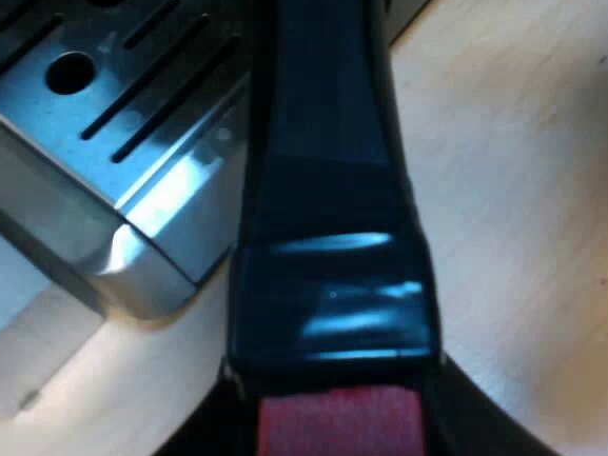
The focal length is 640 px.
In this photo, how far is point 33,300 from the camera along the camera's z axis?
8.51 inches

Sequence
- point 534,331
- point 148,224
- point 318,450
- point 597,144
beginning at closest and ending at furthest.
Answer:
1. point 318,450
2. point 148,224
3. point 534,331
4. point 597,144

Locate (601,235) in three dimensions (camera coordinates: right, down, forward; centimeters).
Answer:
(11.9, 0.3, 25.6)

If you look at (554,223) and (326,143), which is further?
(554,223)

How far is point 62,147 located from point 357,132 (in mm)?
174

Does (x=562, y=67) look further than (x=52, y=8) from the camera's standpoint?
Yes

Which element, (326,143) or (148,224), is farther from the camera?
(148,224)

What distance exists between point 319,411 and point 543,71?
0.854ft

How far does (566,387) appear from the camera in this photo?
0.764 ft

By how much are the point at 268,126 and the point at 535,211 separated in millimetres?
205

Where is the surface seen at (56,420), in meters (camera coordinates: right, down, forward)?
(-0.094, 0.074, 0.245)

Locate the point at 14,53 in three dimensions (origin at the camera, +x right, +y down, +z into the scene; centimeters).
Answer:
(-11.3, -6.8, 25.4)

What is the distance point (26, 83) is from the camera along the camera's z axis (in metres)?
0.245

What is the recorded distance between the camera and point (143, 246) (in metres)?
0.218

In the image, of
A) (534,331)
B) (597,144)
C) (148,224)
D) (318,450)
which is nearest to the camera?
(318,450)

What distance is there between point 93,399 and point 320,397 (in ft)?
0.654

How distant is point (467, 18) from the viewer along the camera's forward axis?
30.7 centimetres

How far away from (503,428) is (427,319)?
0.046 feet

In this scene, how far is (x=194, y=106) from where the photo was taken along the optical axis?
235 millimetres

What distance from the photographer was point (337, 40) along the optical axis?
90 mm

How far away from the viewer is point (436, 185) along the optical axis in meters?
0.272

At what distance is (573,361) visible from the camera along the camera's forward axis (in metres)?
0.237

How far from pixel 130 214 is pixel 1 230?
5.2 cm
